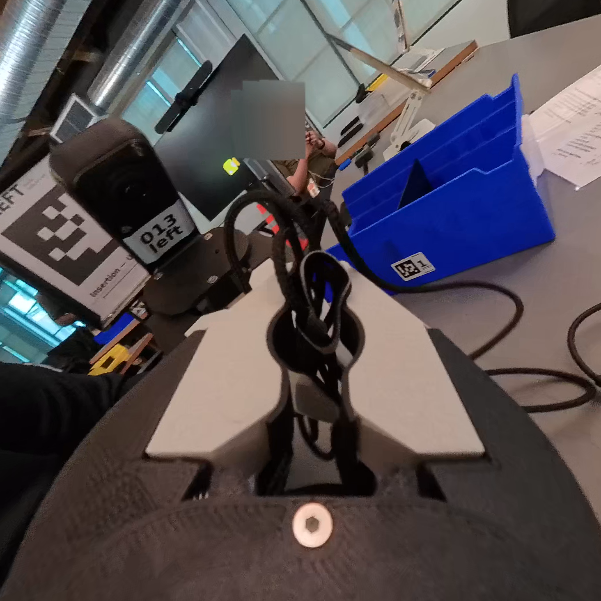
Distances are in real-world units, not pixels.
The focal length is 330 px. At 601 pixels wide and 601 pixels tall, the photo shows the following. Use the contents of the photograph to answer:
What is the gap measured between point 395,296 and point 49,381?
409 mm

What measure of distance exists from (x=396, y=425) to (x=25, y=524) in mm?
349

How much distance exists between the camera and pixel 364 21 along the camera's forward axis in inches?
155.47

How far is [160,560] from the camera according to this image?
47 millimetres

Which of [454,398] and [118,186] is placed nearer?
[454,398]

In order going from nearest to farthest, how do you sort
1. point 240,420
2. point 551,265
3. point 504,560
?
point 504,560 < point 240,420 < point 551,265

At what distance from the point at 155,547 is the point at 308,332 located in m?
0.077

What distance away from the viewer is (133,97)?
15.363ft

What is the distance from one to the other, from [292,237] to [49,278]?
737 mm

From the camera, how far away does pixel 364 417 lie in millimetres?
70

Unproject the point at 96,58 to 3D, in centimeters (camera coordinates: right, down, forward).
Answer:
(-245.3, -293.9, 412.2)

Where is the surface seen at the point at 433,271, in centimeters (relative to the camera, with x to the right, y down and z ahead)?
(15.1, -3.2, 36.3)

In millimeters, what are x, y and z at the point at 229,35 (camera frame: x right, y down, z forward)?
(-826, -3168, 3958)

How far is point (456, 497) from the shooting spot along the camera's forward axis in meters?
0.056

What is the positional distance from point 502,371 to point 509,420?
0.197 metres

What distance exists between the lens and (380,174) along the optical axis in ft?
1.673

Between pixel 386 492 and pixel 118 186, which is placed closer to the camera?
pixel 386 492

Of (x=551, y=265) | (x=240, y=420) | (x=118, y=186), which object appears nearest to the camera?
(x=240, y=420)

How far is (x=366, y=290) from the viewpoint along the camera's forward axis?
11.0cm

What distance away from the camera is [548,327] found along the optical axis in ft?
0.766

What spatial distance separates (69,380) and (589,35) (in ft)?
3.383

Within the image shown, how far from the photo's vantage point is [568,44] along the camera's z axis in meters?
0.632
